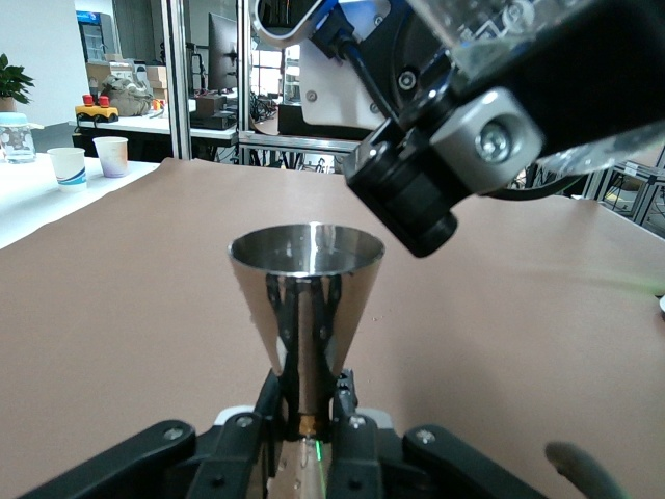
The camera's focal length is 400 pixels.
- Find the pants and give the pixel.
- I don't see any pants in this image.
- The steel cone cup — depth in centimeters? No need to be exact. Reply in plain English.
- Depth: 10 cm.
